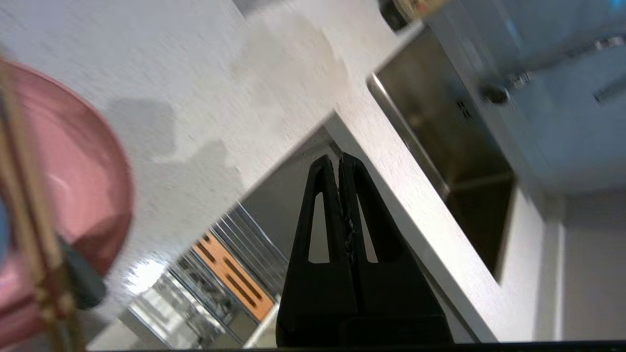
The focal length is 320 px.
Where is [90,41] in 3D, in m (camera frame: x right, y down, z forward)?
(-0.211, -0.133, 0.304)

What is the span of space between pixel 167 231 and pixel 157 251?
0.062ft

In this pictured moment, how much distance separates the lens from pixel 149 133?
310 millimetres

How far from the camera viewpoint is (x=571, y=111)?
2.706 feet

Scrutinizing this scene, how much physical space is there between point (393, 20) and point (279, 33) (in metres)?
0.342

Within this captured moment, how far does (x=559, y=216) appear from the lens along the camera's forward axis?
2.904 feet

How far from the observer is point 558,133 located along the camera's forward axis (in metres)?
0.869

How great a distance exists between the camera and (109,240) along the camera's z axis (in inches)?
9.86

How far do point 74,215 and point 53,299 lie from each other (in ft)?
0.214

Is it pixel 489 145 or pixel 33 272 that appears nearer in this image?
pixel 33 272

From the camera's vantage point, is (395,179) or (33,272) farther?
(395,179)

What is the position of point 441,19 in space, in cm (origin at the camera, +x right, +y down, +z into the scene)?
(34.5, -42.6, 84.0)

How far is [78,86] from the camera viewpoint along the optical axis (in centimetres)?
28.6

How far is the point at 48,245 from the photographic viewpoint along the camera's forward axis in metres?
0.217

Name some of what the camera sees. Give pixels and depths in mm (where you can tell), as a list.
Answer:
- pink plate (83, 171): 263 mm
- rack (215, 269)

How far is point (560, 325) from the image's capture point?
0.664 m

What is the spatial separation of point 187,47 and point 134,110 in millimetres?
105

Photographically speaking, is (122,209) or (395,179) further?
(395,179)
